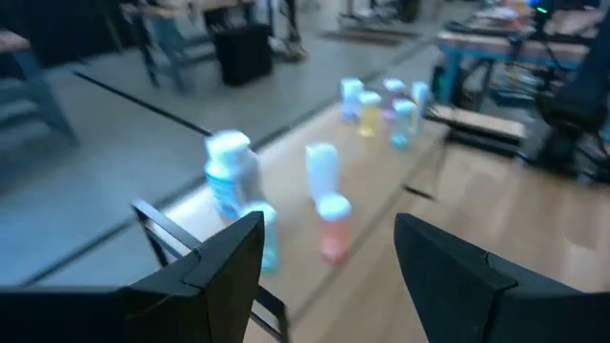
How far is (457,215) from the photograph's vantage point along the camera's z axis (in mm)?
530

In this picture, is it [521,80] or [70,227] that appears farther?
[521,80]

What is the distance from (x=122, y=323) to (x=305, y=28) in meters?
6.082

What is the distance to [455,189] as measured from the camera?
1.927 feet

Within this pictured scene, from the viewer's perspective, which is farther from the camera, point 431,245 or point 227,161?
point 227,161

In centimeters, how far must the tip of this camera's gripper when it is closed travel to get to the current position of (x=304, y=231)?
21.0

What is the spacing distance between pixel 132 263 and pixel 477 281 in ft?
5.818

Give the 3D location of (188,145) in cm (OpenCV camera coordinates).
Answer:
(-93.8, -22.7, 243.0)

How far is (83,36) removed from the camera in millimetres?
3624

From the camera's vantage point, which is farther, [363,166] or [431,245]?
[363,166]

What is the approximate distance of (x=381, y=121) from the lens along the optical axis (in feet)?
1.656

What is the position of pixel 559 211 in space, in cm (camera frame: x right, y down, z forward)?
(43.6, 6.4, 52.6)

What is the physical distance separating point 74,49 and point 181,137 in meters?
2.349

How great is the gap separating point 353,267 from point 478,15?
2.022m

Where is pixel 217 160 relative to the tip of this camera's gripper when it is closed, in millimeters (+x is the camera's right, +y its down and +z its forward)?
(-95, -32, 185)

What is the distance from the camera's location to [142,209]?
318 millimetres

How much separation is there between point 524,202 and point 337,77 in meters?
3.242

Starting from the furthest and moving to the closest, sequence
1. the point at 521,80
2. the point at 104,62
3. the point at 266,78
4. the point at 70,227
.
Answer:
the point at 104,62 > the point at 266,78 > the point at 521,80 > the point at 70,227

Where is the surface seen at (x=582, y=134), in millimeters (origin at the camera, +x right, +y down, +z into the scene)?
(518, -74, 573)

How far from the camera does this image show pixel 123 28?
12.740 feet

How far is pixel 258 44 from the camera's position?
3454 millimetres

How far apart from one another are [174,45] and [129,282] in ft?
8.202

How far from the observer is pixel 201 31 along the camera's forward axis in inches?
139.04

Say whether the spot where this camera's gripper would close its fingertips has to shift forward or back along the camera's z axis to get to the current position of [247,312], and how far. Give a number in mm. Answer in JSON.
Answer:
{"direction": "back", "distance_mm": 24}

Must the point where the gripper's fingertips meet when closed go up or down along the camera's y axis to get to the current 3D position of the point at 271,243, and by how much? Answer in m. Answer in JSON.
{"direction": "down", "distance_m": 0.041}

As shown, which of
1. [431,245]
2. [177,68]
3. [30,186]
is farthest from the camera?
[177,68]

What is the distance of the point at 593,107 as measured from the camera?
21.00 inches
